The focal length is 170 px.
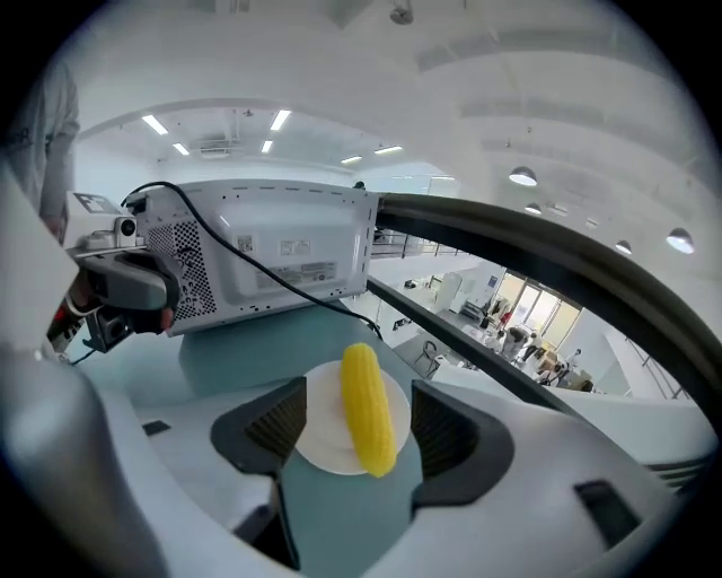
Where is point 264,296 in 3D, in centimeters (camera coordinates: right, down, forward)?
(-16.7, 0.6, 27.3)

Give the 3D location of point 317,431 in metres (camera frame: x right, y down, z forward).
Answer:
(-0.049, 0.160, 0.162)

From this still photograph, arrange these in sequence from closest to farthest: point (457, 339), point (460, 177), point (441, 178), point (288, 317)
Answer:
point (457, 339)
point (288, 317)
point (460, 177)
point (441, 178)

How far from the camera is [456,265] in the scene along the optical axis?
4.92m

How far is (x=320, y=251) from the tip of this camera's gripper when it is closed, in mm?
223

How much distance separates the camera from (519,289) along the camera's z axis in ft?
16.31

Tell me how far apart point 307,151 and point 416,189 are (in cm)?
348.0

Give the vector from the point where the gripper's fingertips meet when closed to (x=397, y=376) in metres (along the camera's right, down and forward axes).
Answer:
(0.069, 0.085, 0.156)

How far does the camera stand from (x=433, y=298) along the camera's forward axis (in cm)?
620.8

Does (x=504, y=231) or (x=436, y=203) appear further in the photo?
(x=436, y=203)

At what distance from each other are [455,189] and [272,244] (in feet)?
16.93

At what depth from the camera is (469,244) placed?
21.5cm

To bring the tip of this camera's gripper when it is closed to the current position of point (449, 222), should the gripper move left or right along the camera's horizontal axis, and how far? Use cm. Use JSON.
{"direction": "right", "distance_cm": 13.7}

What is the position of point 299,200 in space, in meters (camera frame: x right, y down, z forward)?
(-0.095, -0.144, 0.239)

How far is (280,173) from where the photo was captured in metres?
4.71

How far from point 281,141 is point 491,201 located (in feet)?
22.22

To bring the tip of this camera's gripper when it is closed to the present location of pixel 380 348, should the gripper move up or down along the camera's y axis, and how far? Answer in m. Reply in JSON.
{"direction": "down", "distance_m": 0.053}

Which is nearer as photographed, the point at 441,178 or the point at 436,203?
the point at 436,203

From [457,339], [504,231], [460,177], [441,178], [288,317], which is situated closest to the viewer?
[504,231]

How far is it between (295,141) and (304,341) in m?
5.65

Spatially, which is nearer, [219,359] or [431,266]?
[219,359]

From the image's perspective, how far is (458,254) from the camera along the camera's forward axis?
479.1 cm

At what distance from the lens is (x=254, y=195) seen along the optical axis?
199mm

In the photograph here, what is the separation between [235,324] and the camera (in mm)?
276

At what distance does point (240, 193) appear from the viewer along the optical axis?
0.19m

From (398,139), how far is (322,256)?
9.995ft
